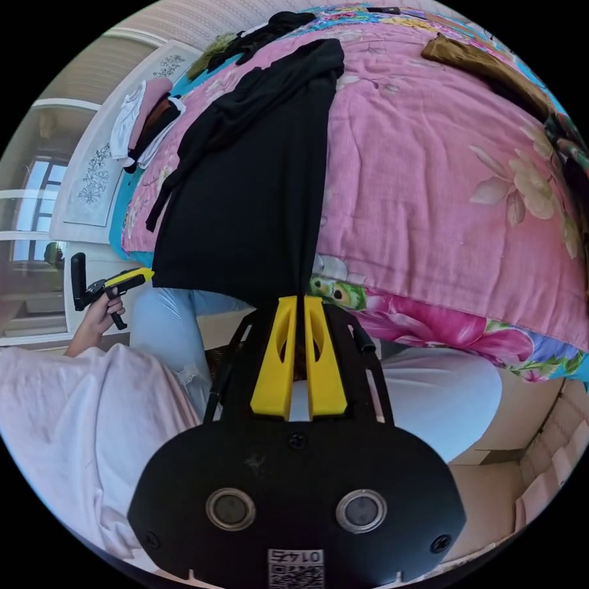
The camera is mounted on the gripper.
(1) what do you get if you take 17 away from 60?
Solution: 43
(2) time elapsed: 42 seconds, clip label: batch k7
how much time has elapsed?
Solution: 42 seconds
(3) From where this photo was taken, how far away is the point located at (439, 175)?
Solution: About 104 mm from the camera.
(4) From where this photo was taken, how far away is point (317, 141)?
Solution: Estimated at 147 mm.
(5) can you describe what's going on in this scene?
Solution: someone is at the edge of a bed, using a pair of handheld grippers on a dark piece of clothing laid out in front of them. more clothes are lying around on the bed, and there's a pale cabinet or door with glass off to the left.
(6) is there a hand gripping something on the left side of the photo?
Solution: yes, a hand on the left is holding a black and yellow tool.
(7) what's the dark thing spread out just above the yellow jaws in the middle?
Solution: a black long-sleeved garment
